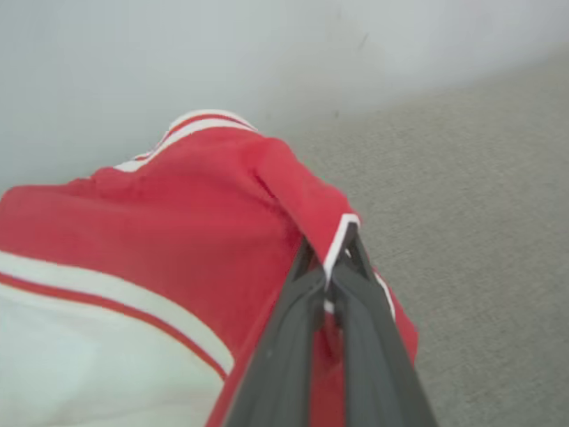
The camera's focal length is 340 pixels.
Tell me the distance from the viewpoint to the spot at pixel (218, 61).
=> 35.3 cm
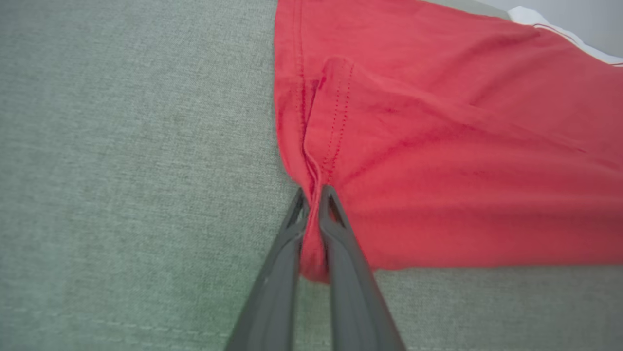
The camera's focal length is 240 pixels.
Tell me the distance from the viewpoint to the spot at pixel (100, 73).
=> 12.2 cm
